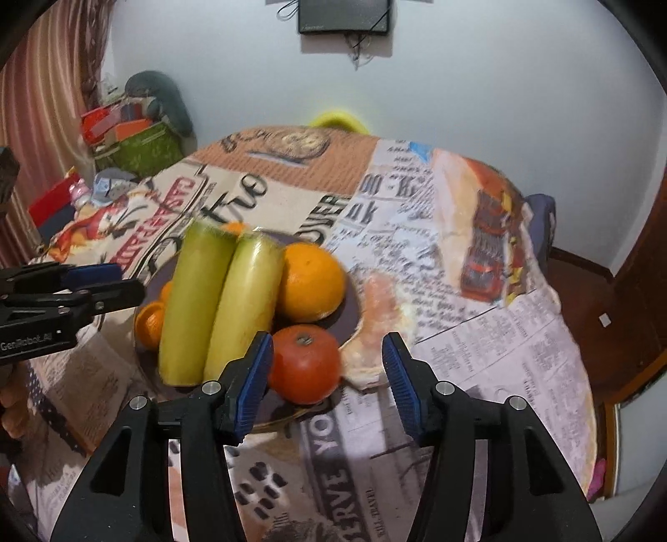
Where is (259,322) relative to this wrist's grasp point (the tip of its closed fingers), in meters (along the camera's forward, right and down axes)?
(0.019, -0.040, -0.009)

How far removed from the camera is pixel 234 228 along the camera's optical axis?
0.649ft

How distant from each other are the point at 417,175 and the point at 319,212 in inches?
7.14

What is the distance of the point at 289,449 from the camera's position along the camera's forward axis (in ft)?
0.463

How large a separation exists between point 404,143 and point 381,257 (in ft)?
1.025

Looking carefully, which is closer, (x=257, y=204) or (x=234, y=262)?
(x=234, y=262)

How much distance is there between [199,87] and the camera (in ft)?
3.391

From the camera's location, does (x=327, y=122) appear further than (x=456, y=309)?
Yes

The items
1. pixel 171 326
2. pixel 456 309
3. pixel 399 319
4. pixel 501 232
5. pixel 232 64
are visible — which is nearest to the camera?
pixel 171 326

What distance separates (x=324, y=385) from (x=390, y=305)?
0.086 metres

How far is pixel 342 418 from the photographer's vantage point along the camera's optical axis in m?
0.158

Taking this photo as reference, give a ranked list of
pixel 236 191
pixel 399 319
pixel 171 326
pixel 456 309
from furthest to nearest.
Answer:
pixel 236 191 > pixel 456 309 > pixel 399 319 > pixel 171 326

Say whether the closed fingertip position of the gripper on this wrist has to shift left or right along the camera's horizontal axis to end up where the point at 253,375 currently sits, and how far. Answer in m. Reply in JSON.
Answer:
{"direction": "left", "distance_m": 0.026}

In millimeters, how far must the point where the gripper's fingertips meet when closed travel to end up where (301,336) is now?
21

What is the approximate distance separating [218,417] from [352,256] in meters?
0.232

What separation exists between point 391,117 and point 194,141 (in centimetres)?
116.6

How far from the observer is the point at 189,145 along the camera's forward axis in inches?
51.98

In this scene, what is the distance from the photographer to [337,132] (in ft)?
1.638

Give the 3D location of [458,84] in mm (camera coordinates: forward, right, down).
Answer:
(781, 580, -837)

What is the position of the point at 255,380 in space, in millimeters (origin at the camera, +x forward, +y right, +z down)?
(84, -25, 37)

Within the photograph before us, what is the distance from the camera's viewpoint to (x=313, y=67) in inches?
35.51

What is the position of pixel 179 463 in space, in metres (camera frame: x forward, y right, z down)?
(0.119, -0.099, 0.127)

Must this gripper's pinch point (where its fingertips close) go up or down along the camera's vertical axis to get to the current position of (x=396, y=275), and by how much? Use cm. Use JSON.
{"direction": "up", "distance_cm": 3.7}

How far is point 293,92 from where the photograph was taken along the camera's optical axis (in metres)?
1.013

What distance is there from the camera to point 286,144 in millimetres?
450

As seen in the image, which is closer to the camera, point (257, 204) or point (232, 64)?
point (257, 204)

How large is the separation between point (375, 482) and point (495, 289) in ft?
0.700
